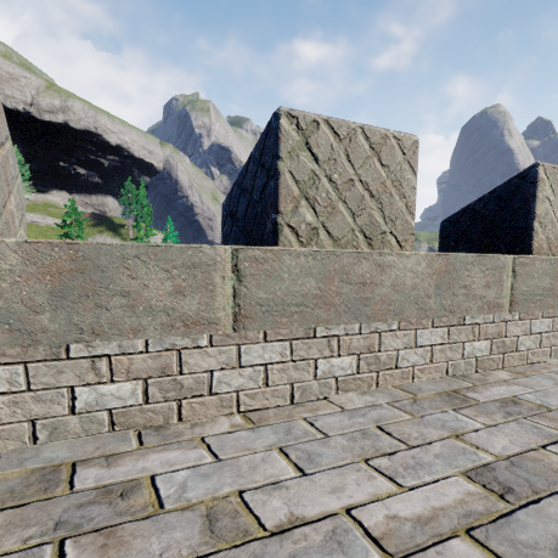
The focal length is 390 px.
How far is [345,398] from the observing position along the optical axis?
2.69 m

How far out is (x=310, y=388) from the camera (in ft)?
8.75

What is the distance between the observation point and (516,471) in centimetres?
180

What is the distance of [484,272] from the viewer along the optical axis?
11.2ft

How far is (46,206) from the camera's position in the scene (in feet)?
240

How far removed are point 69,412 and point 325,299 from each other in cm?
167

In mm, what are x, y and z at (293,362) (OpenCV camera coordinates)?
(98, 574, 2597)

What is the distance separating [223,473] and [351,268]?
1624 mm

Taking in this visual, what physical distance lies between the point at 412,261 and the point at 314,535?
219 cm

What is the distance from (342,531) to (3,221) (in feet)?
7.64

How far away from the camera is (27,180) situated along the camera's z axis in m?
71.2

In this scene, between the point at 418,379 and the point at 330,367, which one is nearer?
the point at 330,367

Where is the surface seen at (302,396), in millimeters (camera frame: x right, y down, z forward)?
(159, 822, 2640)

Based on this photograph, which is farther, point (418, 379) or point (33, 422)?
point (418, 379)

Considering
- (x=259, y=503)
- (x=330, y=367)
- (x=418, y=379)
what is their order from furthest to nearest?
(x=418, y=379)
(x=330, y=367)
(x=259, y=503)

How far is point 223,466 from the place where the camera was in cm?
176

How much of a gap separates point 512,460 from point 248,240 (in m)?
2.31

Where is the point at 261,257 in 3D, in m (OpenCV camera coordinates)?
(-0.11, -0.13, 2.45)

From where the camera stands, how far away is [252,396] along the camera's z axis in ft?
8.10

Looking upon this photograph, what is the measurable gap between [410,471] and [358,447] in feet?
0.93

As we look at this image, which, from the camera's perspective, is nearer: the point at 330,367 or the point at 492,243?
the point at 330,367

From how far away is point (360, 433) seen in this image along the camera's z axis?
212 centimetres

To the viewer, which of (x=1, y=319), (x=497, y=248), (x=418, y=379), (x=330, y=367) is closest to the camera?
(x=1, y=319)
